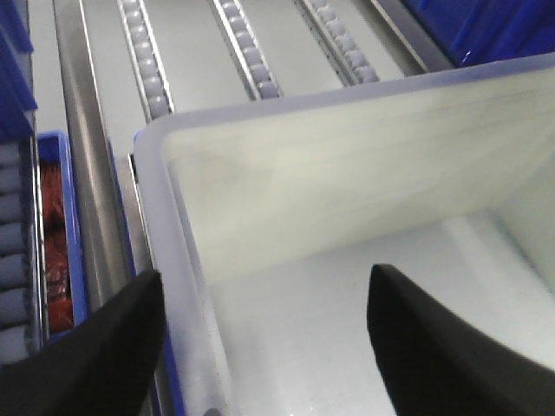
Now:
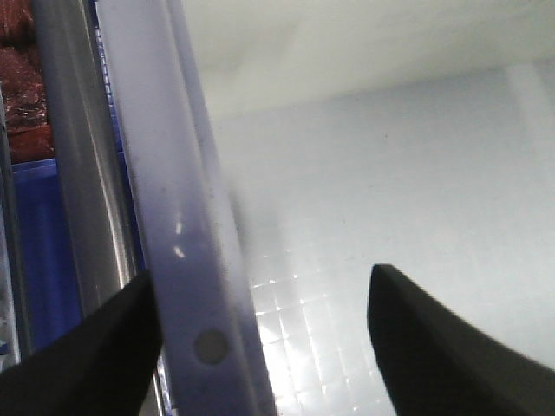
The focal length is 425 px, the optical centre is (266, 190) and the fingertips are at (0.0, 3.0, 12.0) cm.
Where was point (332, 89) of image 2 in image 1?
[301, 251]
